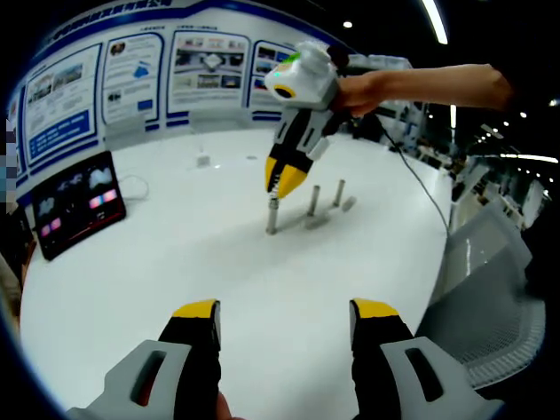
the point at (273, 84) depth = 181 mm
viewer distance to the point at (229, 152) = 652 mm
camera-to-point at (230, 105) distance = 1999 mm
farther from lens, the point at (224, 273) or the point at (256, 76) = The point at (256, 76)
